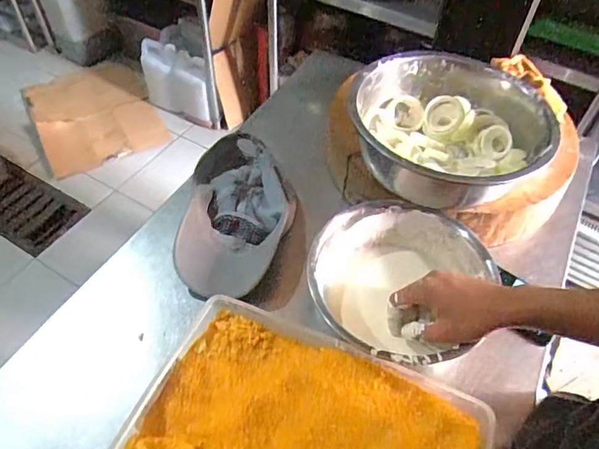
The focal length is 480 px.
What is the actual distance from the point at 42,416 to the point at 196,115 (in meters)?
1.601

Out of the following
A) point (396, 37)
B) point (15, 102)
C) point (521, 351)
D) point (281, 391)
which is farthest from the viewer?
point (15, 102)

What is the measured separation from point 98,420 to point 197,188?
13.24 inches

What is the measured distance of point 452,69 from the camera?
2.478 feet

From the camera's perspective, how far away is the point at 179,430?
0.524 m

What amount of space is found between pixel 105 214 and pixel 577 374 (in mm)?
1526

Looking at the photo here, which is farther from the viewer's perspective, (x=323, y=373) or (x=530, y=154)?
(x=530, y=154)

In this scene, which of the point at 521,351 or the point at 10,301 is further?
the point at 10,301

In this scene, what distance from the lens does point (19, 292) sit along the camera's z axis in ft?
5.371

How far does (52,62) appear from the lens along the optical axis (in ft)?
6.795

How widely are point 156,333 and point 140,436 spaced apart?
145 millimetres

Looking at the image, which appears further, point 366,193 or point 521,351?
point 366,193

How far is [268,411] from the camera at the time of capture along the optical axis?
0.529m

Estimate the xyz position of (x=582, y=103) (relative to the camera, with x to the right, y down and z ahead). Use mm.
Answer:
(854, -365, 1451)

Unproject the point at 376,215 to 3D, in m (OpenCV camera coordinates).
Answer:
(0.110, -0.013, 0.682)

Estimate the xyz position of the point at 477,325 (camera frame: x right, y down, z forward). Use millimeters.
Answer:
(194, 110, 524)

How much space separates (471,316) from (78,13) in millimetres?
2100

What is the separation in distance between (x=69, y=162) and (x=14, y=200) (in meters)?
0.241

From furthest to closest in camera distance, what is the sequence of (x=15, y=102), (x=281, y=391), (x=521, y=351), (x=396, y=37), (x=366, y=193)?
(x=15, y=102) → (x=396, y=37) → (x=366, y=193) → (x=521, y=351) → (x=281, y=391)

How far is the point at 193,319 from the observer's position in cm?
64.3

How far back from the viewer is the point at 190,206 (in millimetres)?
712

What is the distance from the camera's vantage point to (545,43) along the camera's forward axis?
133.0cm

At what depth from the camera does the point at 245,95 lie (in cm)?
211.2
